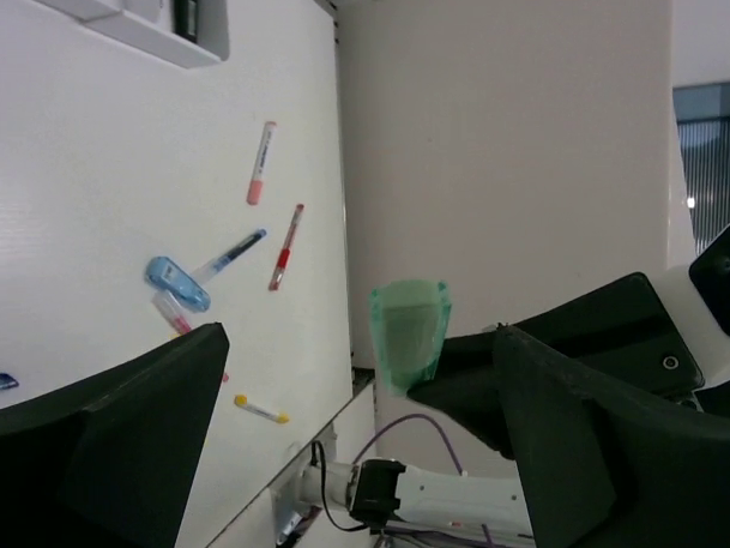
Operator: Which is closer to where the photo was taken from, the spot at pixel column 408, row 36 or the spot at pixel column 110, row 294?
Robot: the spot at pixel column 110, row 294
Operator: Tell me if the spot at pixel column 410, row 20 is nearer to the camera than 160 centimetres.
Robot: yes
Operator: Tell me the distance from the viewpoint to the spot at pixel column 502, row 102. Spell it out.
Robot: eighty-three centimetres
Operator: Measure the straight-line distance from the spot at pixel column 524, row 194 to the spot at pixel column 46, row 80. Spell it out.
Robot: seventy-two centimetres
